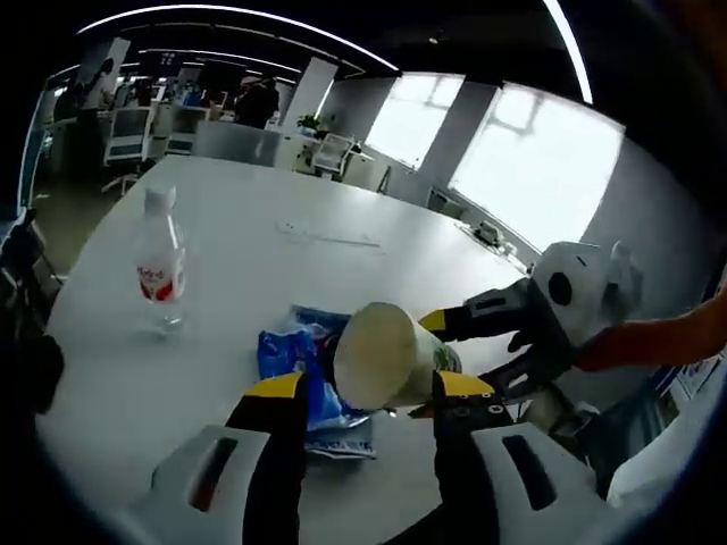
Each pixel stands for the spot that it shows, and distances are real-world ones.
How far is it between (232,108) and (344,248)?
3.255 metres

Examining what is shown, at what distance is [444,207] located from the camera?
2.405m

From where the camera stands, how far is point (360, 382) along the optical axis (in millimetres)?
131

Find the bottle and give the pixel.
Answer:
(160, 260)

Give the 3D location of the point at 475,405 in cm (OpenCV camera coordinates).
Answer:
(4.1, 5.3, 7.7)

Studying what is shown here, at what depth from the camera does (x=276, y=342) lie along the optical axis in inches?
10.03

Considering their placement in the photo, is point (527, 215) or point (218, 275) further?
point (527, 215)

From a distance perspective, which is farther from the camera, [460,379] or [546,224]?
[546,224]

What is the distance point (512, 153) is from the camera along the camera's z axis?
2.202 meters

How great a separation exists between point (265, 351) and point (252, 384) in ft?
0.136

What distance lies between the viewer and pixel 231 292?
30.7 cm

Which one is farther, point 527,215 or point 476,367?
point 527,215

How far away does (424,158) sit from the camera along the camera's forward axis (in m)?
3.201

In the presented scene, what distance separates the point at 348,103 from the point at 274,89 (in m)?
3.877

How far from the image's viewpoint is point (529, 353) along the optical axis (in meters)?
0.146

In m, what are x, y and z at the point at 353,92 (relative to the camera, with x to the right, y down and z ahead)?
(-0.423, -4.466, 4.811)

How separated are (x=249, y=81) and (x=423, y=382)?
5401 mm

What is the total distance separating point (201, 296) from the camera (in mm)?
272
